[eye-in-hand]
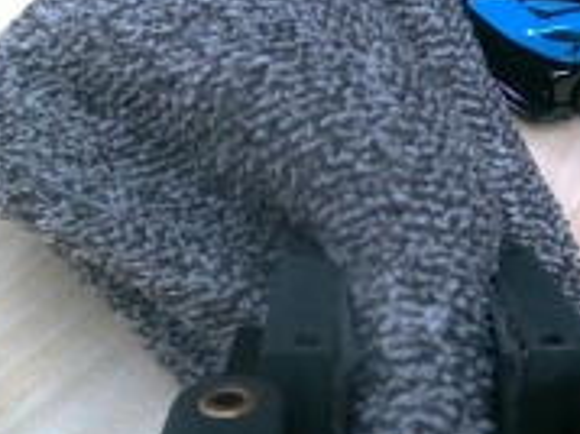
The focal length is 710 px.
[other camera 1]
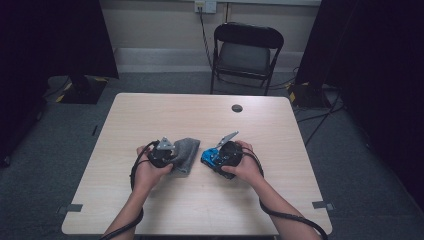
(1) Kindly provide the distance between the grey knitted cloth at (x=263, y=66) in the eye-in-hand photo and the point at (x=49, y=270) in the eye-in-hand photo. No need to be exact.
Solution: 3 inches
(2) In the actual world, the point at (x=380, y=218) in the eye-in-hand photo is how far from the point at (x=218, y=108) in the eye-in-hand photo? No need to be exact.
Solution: 1 inch
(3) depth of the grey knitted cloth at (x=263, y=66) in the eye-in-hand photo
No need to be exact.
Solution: 4 inches
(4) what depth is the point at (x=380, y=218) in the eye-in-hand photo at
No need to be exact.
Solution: 3 inches
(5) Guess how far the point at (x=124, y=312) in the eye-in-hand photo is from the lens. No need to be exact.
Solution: 5 inches
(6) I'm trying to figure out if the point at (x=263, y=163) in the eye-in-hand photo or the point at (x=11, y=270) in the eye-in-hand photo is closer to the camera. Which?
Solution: the point at (x=263, y=163) in the eye-in-hand photo
